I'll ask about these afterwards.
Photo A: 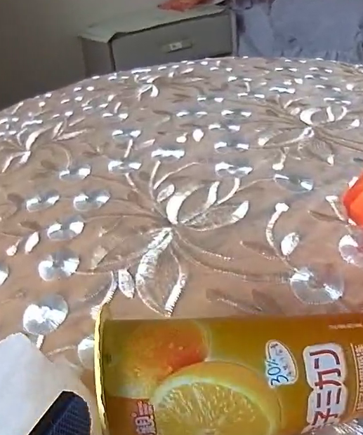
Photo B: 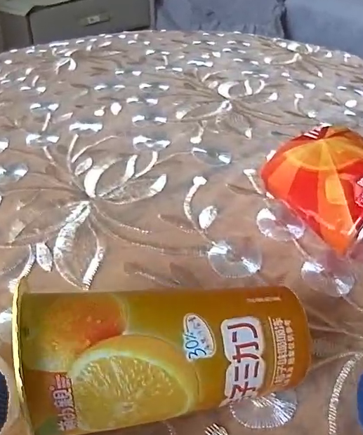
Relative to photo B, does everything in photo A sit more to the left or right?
right
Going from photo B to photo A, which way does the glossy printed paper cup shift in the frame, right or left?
right
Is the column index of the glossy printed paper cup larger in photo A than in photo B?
yes
